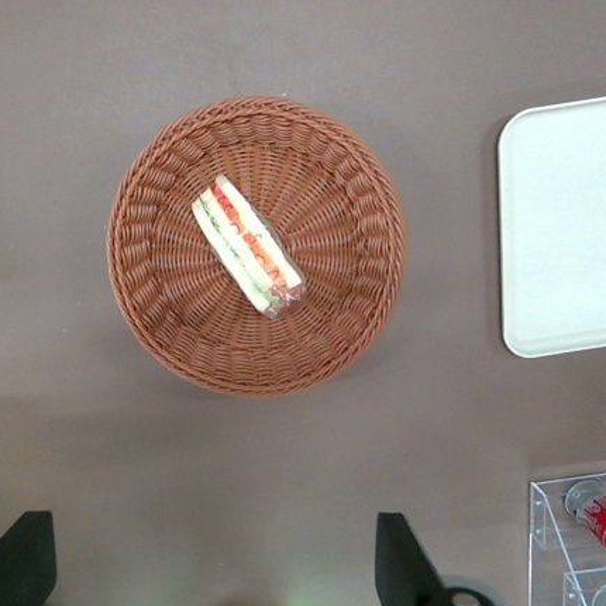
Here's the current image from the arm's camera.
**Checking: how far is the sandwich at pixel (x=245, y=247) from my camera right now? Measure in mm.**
about 495 mm

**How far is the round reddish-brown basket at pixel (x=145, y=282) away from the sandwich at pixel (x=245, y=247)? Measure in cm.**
about 13.2 cm

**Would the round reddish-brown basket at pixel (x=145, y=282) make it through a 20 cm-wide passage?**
no

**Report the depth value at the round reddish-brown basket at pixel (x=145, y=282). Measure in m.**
about 0.570 m

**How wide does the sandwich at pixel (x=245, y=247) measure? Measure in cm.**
about 5.3 cm

